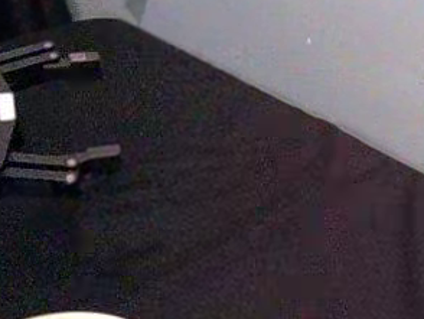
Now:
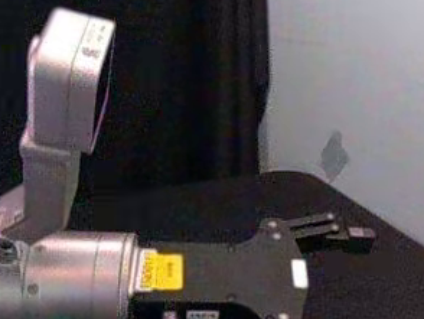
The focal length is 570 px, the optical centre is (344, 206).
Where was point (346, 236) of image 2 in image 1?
[68, 62]
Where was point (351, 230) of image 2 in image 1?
[72, 56]
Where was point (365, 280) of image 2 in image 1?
[165, 117]
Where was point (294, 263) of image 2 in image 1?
[0, 96]
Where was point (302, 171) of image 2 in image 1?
[109, 16]
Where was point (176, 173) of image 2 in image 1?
out of view
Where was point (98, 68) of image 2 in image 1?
out of view
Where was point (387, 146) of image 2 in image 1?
out of view
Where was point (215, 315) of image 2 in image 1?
out of view
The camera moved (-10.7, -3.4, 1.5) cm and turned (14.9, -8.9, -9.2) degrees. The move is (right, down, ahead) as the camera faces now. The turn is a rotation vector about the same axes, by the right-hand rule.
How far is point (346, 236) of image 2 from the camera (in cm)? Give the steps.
Match in image 1: (68, 62)
Lens distortion: small
Corrected for the turn = (68, 62) rotated by (-14.9, 8.9, 9.2) degrees = (191, 185)
Parallax in x = 191 - 346 = -155 px
Pixels from centre = 191 - 344 = -153 px
Depth = (focal length * move right - pixels from centre * move ahead) / parallax = (570 * (-10.7) - (-153) * 1.5) / (-155) = (-6099 - (-229.5)) / (-155) = -5869.5 / (-155) = 37.9 cm
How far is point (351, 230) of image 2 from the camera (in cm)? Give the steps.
Match in image 1: (72, 56)
Lens distortion: small
Corrected for the turn = (72, 56) rotated by (-14.9, 8.9, 9.2) degrees = (195, 181)
Parallax in x = 195 - 351 = -156 px
Pixels from centre = 195 - 344 = -149 px
Depth = (focal length * move right - pixels from centre * move ahead) / parallax = (570 * (-10.7) - (-149) * 1.5) / (-156) = (-6099 - (-223.5)) / (-156) = -5875.5 / (-156) = 37.7 cm
